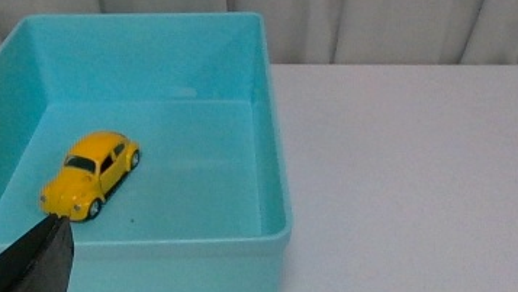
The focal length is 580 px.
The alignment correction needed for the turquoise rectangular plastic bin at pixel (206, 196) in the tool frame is 39 mm to the left and 244 mm down.
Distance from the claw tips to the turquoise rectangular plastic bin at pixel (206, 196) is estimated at 388 mm.
